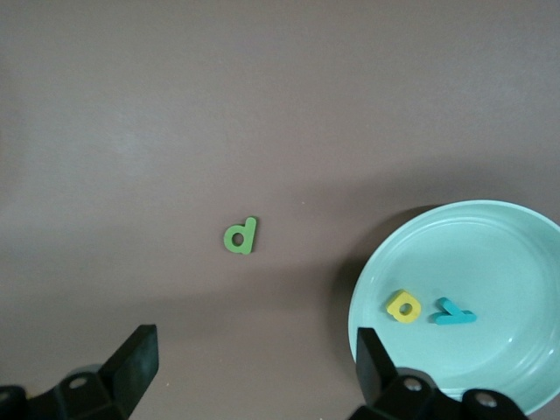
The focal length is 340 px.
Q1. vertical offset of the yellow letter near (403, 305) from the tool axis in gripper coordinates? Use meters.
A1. Move 0.037m down.

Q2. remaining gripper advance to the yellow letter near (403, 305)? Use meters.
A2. Approx. 0.124m.

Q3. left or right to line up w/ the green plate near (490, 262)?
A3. For the green plate near (490, 262), it's right.

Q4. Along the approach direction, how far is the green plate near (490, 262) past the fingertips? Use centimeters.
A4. I'd say 12.1cm.

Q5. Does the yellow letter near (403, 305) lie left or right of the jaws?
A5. My answer: right.

